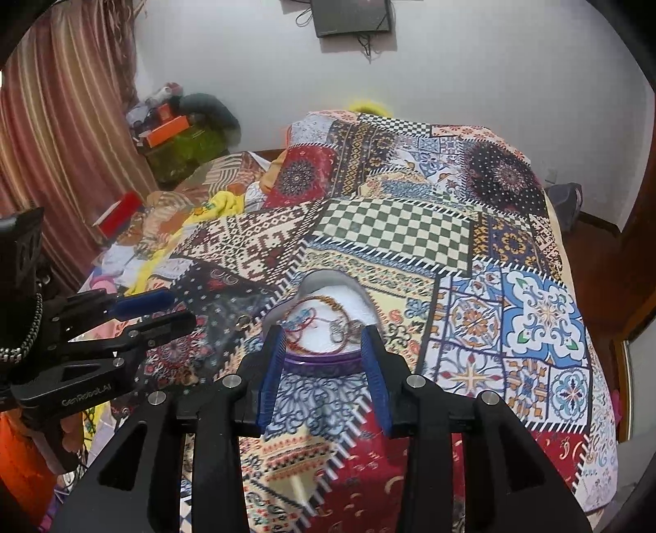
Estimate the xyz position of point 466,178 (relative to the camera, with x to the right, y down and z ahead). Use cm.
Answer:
(36.9, -23.1, 52.9)

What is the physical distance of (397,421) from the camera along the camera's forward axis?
6.3 cm

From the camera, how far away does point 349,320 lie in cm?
21.2

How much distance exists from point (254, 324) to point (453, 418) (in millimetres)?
223

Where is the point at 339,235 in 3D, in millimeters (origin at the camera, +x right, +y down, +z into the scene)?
(26, -47, 329)

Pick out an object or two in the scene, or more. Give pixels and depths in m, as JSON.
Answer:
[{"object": "quilt", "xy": [513, 312], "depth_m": 0.218}]

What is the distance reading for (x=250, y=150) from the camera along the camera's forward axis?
5.442 feet

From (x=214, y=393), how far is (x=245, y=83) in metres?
1.771

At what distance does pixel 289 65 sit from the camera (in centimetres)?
111.3

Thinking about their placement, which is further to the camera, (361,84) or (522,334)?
(361,84)

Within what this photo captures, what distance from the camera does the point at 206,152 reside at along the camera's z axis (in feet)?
4.738

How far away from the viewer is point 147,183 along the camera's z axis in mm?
1475

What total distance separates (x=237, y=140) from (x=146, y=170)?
719 mm

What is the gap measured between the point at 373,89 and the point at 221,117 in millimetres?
988

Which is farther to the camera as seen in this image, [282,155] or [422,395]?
[282,155]

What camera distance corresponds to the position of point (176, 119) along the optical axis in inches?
45.05

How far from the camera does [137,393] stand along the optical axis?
0.683 ft

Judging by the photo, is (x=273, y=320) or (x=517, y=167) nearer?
(x=273, y=320)
